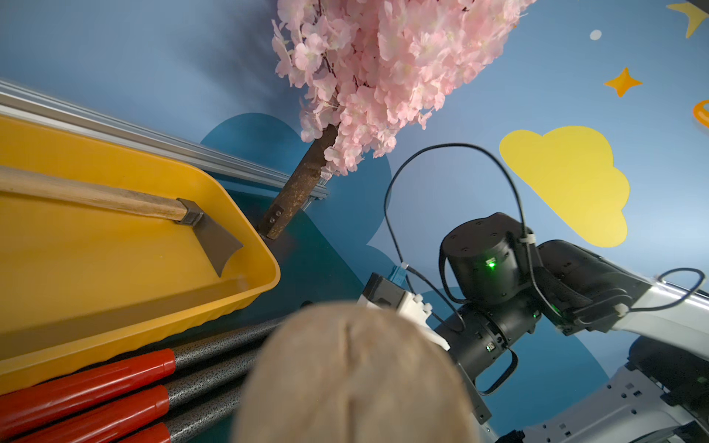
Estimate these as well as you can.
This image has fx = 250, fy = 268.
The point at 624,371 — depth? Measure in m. 0.361
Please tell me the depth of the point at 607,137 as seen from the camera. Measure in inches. 22.1
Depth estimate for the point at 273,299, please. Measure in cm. 42.3
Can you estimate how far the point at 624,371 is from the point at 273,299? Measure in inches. 21.4
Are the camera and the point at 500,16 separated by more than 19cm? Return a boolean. true
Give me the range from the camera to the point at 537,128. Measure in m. 0.613
